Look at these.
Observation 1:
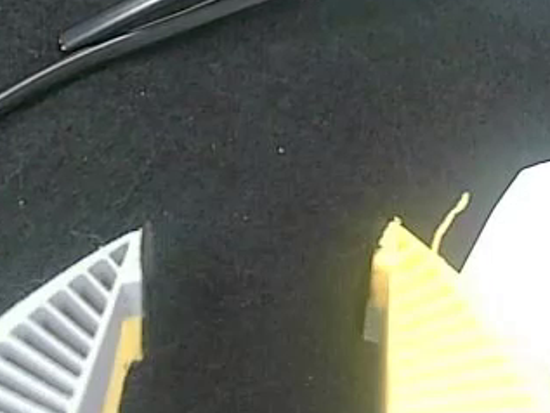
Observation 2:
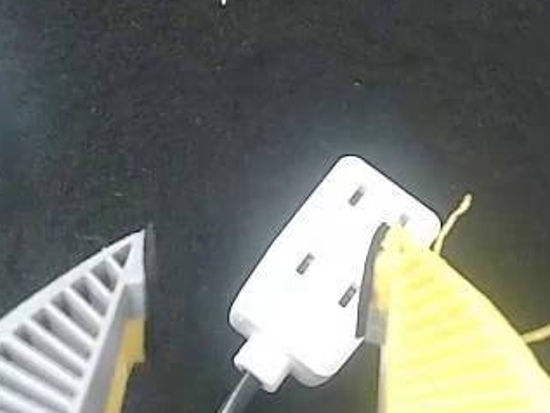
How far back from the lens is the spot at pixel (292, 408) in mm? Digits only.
191
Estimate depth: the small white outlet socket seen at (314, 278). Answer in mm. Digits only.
174
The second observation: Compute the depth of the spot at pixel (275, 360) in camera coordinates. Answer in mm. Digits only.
171
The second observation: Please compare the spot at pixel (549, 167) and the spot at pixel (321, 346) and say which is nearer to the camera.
spot at pixel (321, 346)
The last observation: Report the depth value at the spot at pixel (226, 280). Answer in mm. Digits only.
201
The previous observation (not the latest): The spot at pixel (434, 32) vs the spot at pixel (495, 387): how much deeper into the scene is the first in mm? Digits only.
102
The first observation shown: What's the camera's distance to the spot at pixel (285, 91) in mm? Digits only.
181
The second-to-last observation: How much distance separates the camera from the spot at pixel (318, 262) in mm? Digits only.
180
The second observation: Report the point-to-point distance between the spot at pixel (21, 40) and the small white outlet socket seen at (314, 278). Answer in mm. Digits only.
109
